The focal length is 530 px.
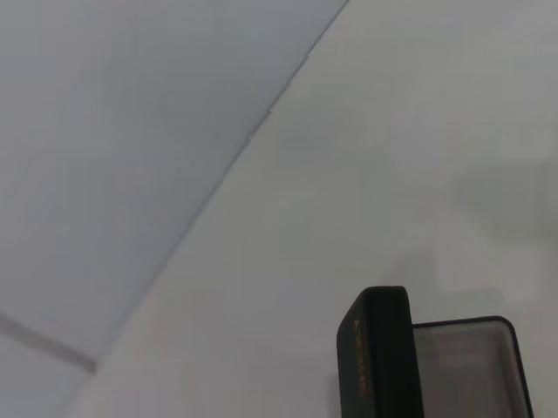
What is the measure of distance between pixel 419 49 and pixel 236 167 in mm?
198

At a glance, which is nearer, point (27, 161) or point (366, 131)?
point (27, 161)

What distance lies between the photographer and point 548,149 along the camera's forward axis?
388mm

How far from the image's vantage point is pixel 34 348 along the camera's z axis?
41.1cm

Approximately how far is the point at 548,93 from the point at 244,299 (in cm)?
28.7

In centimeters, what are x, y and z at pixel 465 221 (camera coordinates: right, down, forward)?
(14.3, 0.8, 39.7)

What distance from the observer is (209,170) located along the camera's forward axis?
0.48 metres

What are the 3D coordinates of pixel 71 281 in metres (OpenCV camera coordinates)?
(-0.157, 0.055, 0.415)

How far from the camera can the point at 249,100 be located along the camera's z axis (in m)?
0.48

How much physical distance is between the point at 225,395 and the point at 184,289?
103 mm

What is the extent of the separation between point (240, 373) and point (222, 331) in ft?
0.13

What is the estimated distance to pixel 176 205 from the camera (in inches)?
18.35

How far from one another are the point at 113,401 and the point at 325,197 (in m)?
0.24

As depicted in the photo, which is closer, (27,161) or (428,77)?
(27,161)

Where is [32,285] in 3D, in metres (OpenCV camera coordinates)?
(-0.176, 0.054, 0.393)

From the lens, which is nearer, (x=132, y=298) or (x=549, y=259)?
(x=549, y=259)

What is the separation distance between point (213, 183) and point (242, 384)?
7.18 inches

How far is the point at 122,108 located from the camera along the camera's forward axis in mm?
393

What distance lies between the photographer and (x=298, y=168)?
47.6cm

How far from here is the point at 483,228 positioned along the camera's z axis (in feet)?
1.28

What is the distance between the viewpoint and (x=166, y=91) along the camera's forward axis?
414mm
